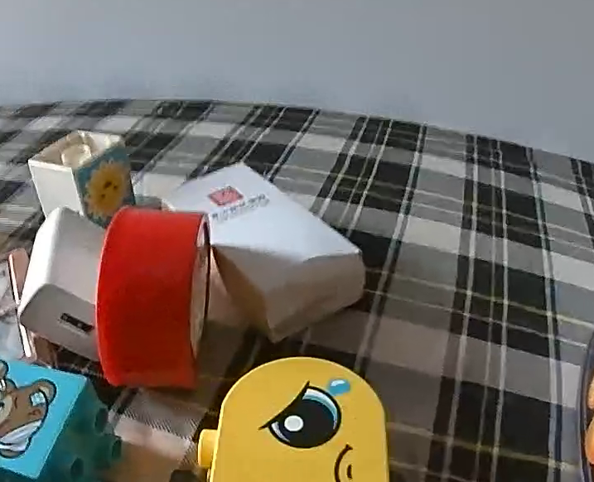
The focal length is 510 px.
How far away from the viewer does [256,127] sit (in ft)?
1.031

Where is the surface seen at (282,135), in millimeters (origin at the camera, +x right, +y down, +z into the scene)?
(-8, -64, 303)

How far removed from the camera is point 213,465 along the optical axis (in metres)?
0.096

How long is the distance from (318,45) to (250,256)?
0.202 meters

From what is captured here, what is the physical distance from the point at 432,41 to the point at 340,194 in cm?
12.9

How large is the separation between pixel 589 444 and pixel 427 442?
51mm

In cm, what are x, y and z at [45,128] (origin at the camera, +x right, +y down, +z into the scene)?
(-17.9, -9.0, 33.5)

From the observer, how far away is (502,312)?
0.185m

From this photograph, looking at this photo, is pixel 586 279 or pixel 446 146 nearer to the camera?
pixel 586 279

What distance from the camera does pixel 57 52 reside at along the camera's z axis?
36.1 cm

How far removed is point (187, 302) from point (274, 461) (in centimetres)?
4.8

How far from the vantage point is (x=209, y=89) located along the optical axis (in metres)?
0.351

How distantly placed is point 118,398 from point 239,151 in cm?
17.1

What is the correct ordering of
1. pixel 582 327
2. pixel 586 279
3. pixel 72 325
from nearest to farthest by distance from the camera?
pixel 72 325 → pixel 582 327 → pixel 586 279

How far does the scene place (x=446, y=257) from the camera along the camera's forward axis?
8.30 inches

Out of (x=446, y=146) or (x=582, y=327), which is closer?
(x=582, y=327)

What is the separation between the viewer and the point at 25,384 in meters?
0.116

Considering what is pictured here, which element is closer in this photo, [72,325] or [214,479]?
[214,479]

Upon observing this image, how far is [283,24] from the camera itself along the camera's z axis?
0.314 m

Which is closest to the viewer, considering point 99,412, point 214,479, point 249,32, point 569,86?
point 214,479

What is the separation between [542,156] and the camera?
11.84 inches

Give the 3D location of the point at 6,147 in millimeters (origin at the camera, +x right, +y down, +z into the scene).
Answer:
(-202, -76, 316)
